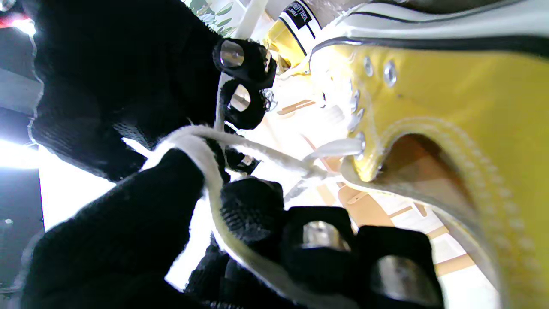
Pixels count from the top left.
> Depth comparison between the spot at (352, 207) and the spot at (392, 250): which is farther? Answer in a sentence.
The more distant is the spot at (352, 207).
> Depth comparison between the spot at (366, 215) and the spot at (247, 212): which is farther? Answer in a sentence.
The more distant is the spot at (366, 215).
> Depth comparison between the spot at (382, 233) and the spot at (75, 293): which is farther? Answer in a sentence.
The more distant is the spot at (382, 233).
> Work out how far the spot at (247, 212) is from the spot at (366, 215). Tell me briefly.
Roughly 39.5 cm in a straight line.
> How far does the spot at (392, 250) sit from the spot at (382, 233)? Tell me briefly.
Straight line: 0.6 cm.
